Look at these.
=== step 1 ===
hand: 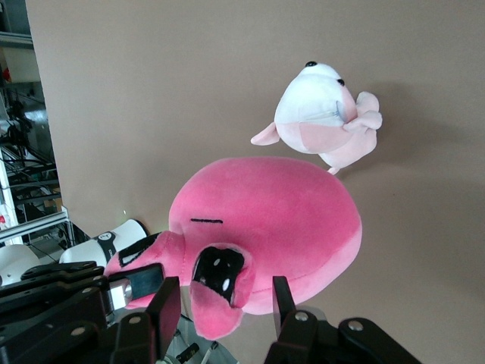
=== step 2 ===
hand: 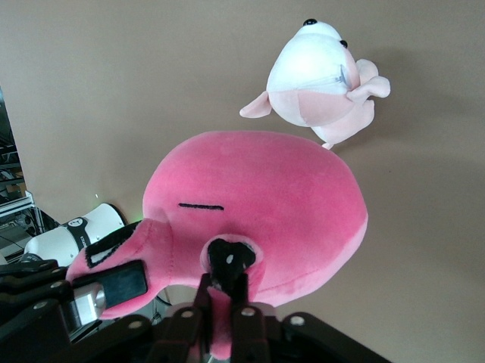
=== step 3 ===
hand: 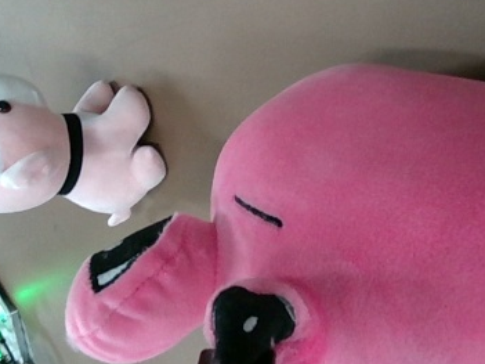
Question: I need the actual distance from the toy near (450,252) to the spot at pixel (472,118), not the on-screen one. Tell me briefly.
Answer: roughly 0.053 m

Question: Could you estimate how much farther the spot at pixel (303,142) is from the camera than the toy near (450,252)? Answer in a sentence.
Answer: The spot at pixel (303,142) is 0.030 m farther back.

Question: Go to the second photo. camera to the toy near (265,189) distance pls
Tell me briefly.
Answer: Around 0.187 m.

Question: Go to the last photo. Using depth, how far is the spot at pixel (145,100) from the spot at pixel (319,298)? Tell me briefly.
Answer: Around 0.354 m.

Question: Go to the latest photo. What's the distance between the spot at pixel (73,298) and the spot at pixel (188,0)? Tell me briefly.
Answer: Looks like 0.286 m.

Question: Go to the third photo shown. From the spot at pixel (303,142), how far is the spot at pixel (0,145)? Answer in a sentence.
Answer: I'd say 0.292 m.

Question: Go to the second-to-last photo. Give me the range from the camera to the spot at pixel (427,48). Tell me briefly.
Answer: 0.371 m.

